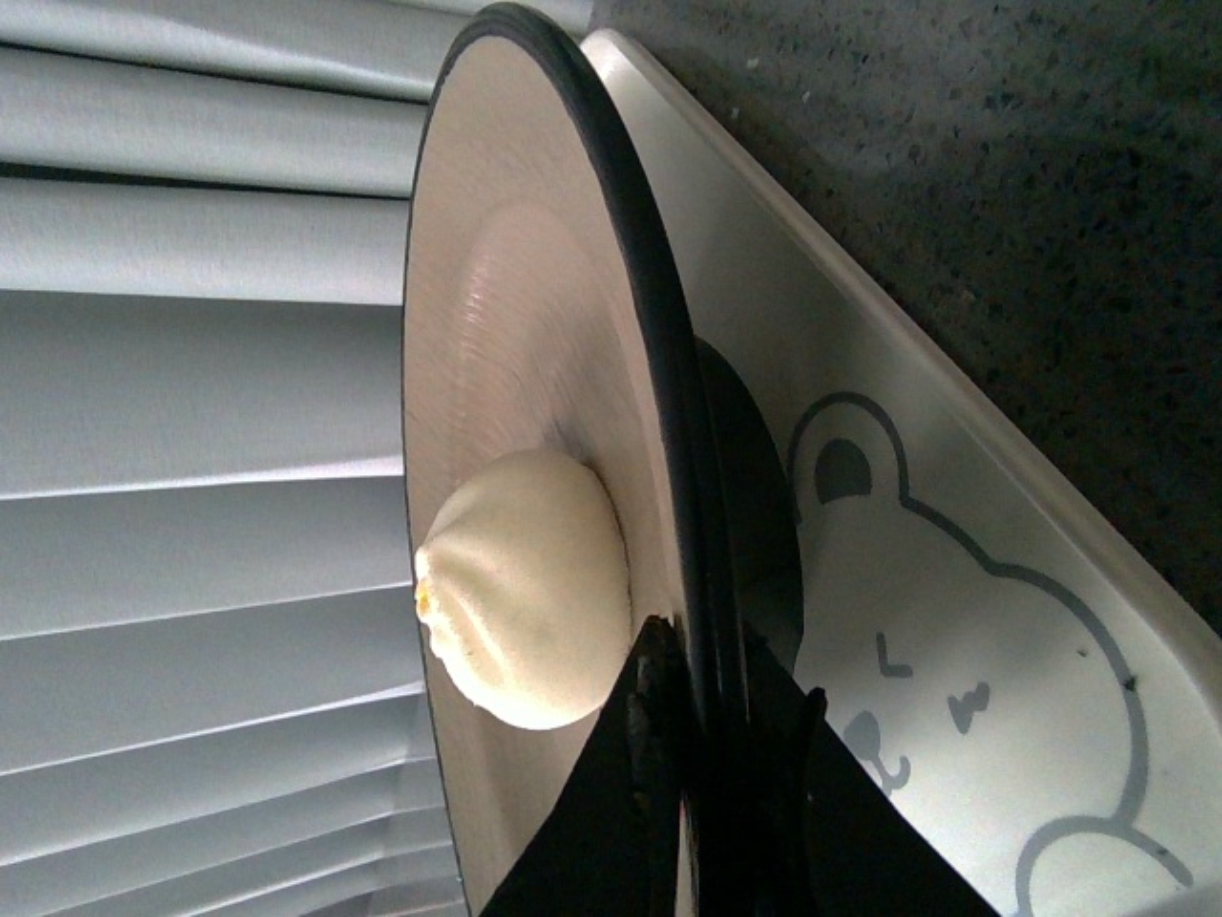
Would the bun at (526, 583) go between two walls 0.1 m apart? Yep
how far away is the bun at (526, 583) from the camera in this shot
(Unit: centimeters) 14.7 cm
